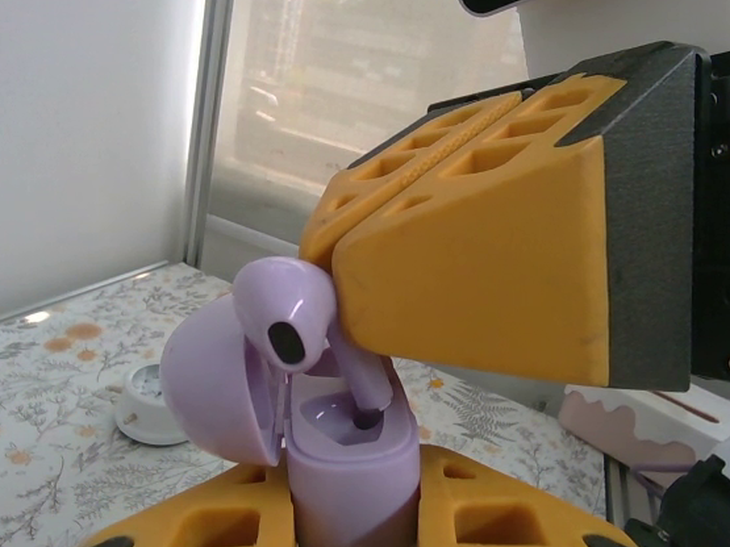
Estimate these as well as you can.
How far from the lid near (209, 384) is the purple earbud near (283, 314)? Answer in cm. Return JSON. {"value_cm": 1.7}
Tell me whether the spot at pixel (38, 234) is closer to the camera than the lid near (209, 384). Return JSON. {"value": false}
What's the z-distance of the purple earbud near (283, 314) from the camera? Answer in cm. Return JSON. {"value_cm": 6.4}
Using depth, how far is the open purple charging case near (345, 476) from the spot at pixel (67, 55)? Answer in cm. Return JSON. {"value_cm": 73.8}
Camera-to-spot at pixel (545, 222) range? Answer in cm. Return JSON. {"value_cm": 6.8}
